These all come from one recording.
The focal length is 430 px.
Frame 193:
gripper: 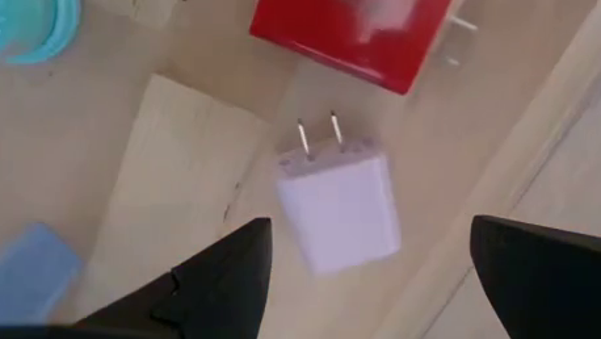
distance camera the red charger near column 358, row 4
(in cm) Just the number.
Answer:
12.6
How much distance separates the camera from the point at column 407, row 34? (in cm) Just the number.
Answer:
13.0
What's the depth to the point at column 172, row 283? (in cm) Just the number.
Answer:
7.2
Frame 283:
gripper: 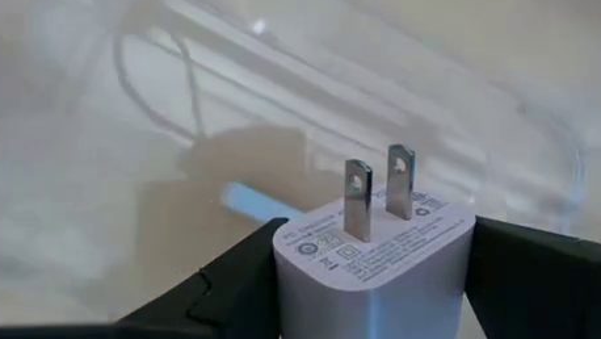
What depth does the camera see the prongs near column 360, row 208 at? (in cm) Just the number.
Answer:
8.9
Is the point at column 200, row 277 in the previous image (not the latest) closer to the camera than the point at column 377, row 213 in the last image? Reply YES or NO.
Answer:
YES
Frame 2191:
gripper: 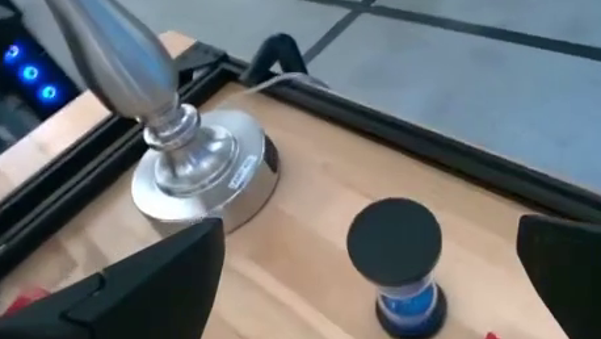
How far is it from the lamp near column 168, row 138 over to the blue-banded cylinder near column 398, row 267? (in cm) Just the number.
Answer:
21.7
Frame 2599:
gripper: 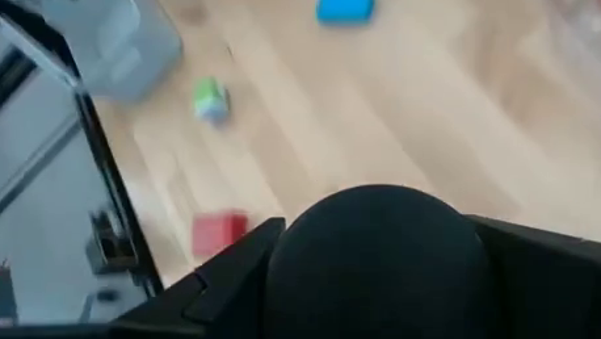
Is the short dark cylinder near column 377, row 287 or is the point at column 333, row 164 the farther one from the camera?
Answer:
point at column 333, row 164
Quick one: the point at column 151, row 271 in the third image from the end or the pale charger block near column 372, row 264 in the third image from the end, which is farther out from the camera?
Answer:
point at column 151, row 271 in the third image from the end
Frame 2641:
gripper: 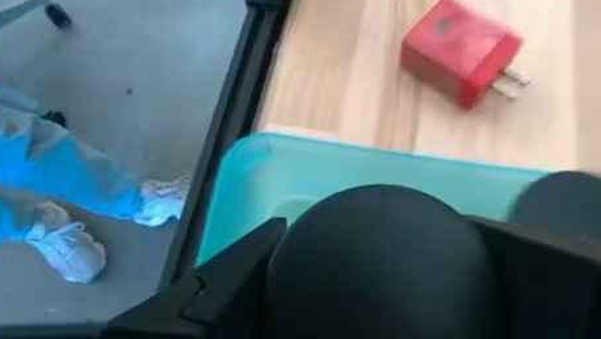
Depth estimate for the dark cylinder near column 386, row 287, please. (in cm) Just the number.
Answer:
7.4
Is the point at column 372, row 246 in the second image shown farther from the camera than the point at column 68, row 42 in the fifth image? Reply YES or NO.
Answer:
NO
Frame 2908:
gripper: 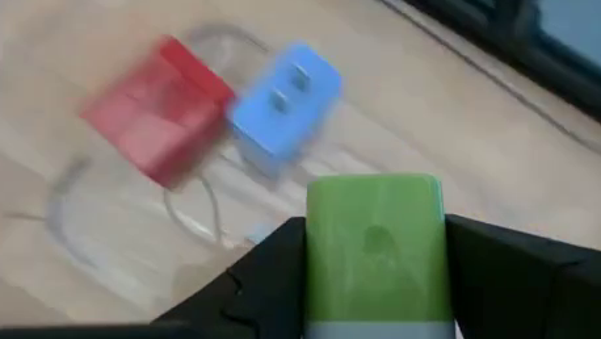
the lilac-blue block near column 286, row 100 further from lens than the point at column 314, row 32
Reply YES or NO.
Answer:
NO
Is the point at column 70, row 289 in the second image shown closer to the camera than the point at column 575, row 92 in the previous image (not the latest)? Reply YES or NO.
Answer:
YES
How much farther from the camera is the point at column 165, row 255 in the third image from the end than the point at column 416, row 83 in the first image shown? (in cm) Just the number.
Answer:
37.4
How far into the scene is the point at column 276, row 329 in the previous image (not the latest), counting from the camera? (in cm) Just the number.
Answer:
7.7
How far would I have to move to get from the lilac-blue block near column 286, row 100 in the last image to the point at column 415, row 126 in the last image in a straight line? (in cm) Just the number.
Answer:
9.7
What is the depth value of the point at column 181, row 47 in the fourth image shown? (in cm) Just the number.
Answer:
59.6
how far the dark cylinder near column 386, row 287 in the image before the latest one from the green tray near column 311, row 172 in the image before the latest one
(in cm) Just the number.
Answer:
16.3
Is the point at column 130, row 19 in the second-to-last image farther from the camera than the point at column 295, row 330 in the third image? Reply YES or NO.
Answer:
YES
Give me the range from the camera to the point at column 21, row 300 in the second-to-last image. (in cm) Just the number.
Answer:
111.7
